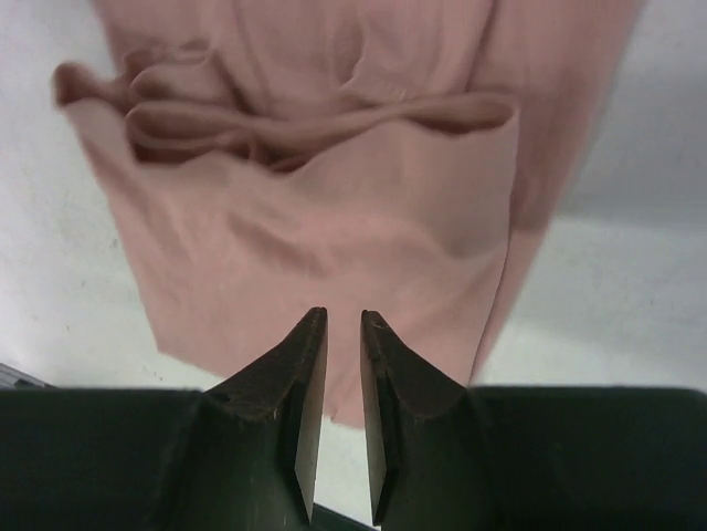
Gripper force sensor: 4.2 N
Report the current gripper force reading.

4.2 N

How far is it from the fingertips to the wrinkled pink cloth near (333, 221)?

5.6 cm

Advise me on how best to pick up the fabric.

Pinch a raised fold and lift gently.

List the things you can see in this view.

A crumpled pink cloth on a pale surface, the dark jaws of a gripper, and a bit of something grey at the left edge.

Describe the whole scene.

A soft pink piece of fabric lies folded and rumpled on a whitish surface. Two dark gripper fingers reach in from the bottom of the view, close to the lower part of the fabric. A small piece of something grey shows at the left edge.

